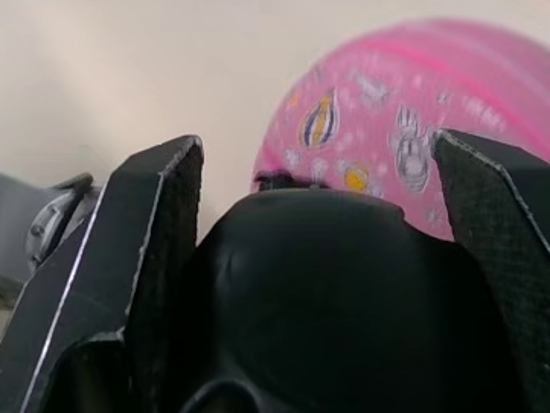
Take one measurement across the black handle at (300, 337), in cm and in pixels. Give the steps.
True span ≈ 3.9 cm
Edges: (179, 337), (505, 337)
Span in pixels = 505 - 179 = 326 px
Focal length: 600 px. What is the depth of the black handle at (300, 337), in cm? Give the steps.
Distance from the camera = focal length × true span / span in pixels = 600 × 3.9 / 326 = 7.2 cm
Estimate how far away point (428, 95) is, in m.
0.218
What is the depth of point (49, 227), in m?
0.262
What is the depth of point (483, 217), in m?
0.078
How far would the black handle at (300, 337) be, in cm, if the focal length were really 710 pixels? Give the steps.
Distance from the camera = focal length × true span / span in pixels = 710 × 3.9 / 326 = 8.5 cm
